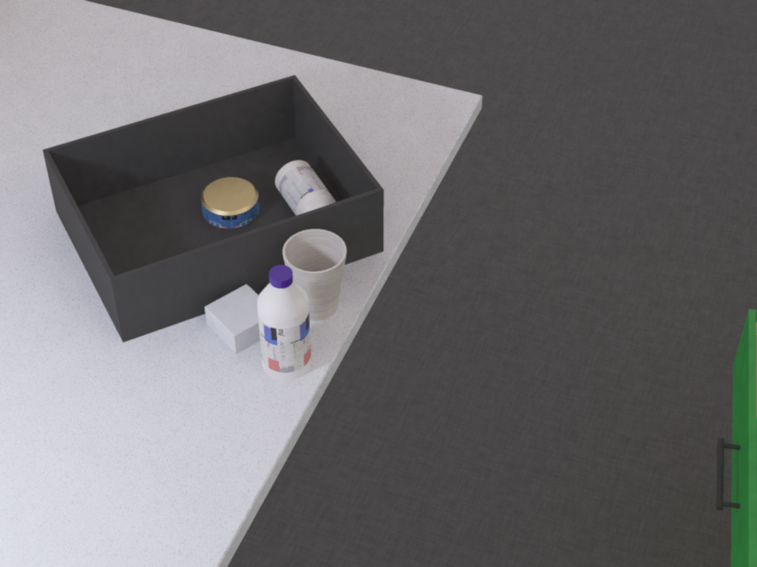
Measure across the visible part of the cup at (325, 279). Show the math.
Actual size ~ 11.5 cm
Edge pixels: (304, 230), (338, 306)
Apparent size = sqrt((338 - 304)**2 + (306 - 230)**2) = 83 px
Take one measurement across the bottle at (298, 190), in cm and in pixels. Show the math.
Actual size ~ 5.9 cm
Edge pixels: (285, 200), (318, 177)
Apparent size = sqrt((318 - 285)**2 + (200 - 177)**2) = 40 px
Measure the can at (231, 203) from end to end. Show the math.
Actual size ~ 8.4 cm
Edge pixels: (201, 203), (258, 203)
Apparent size = 258 - 201 = 57 px
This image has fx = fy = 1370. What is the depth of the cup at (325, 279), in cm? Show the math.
Distance = focal length * actual size / apparent size = 1370 * 11.5 / 83 = 189.8 cm
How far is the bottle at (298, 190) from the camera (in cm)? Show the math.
Distance = focal length * actual size / apparent size = 1370 * 5.9 / 40 = 202.1 cm
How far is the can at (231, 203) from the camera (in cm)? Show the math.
Distance = focal length * actual size / apparent size = 1370 * 8.4 / 57 = 201.9 cm
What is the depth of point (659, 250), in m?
3.01
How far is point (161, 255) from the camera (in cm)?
198.7
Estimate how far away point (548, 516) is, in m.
2.51
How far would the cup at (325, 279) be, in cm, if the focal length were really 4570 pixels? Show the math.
Distance = focal length * actual size / apparent size = 4570 * 11.5 / 83 = 633.2 cm
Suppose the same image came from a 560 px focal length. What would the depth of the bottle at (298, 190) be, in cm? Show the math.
Distance = focal length * actual size / apparent size = 560 * 5.9 / 40 = 82.6 cm
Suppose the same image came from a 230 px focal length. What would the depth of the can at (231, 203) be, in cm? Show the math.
Distance = focal length * actual size / apparent size = 230 * 8.4 / 57 = 33.9 cm
